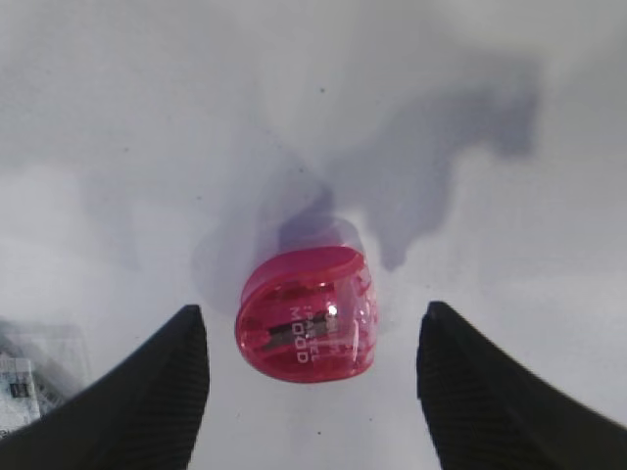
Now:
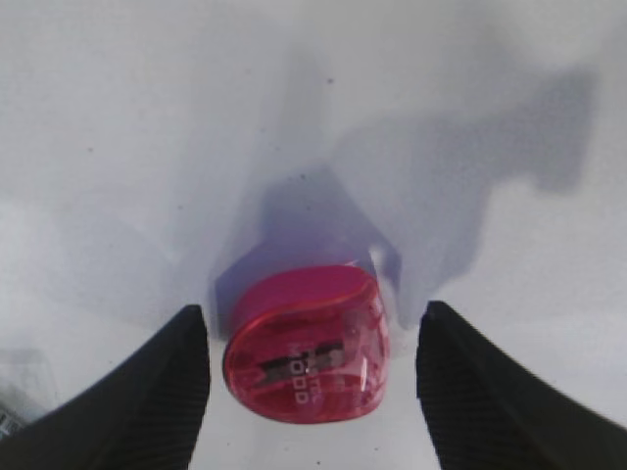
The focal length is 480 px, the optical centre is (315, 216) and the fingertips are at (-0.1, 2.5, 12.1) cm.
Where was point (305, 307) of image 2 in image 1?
[304, 278]
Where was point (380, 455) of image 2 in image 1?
[373, 415]
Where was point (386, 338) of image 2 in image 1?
[374, 305]
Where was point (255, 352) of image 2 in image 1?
[262, 319]
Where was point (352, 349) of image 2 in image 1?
[344, 315]
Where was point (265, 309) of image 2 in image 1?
[270, 280]
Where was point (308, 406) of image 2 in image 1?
[308, 366]
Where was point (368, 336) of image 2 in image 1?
[358, 304]
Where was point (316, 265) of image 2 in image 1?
[313, 247]
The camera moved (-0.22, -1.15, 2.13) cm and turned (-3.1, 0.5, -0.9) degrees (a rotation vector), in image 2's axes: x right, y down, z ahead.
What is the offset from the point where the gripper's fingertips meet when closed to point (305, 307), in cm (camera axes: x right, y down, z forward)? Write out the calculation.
Same point in image 1: (304, 278)
Lens distortion: small
Without the rotation = (304, 278) rotated by (3.1, -0.5, 0.9) degrees = (299, 252)
Disparity in y = 252 − 307 = -55 px
Pixels from centre = 252 − 216 = 36 px
Depth = (focal length × move down − pixels from centre × move ahead) ÷ disparity = (480 × (-1.15) − 36 × 2.13) ÷ (-55) = (-552 − 76.68) ÷ (-55) = -628.68 ÷ (-55) = 11.4 cm
Right of the camera = (x − centre x) × depth ÷ focal length = (305 − 315) × 11.4 ÷ 480 = -0.2 cm
Down from the camera = (y − centre y) × depth ÷ focal length = (307 − 216) × 11.4 ÷ 480 = 2.2 cm
Offset = (right, down, depth) − fingertips = (-0.2, 2.2, 11.4) − (-0.1, 2.5, 12.1) = (-0.1, -0.3, -0.7) cm
Would closing now pinch that exact spot? yes
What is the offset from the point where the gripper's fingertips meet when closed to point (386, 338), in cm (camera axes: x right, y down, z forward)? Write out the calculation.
Same point in image 1: (374, 305)
Lens distortion: small
Without the rotation = (374, 305) rotated by (3.1, -0.5, 0.9) degrees = (368, 279)
Disparity in y = 279 − 338 = -59 px
Pixels from centre = 279 − 216 = 63 px
Depth = (focal length × move down − pixels from centre × move ahead) ÷ disparity = (480 × (-1.15) − 63 × 2.13) ÷ (-59) = (-552 − 134.19) ÷ (-59) = -686.19 ÷ (-59) = 11.6 cm
Right of the camera = (x − centre x) × depth ÷ focal length = (386 − 315) × 11.6 ÷ 480 = 1.7 cm
Down from the camera = (y − centre y) × depth ÷ focal length = (338 − 216) × 11.6 ÷ 480 = 2.9 cm
Offset = (right, down, depth) − fingertips = (1.7, 2.9, 11.6) − (-0.1, 2.5, 12.1) = (1.8, 0.4, -0.5) cm
Would closing now pinch that exact spot? yes
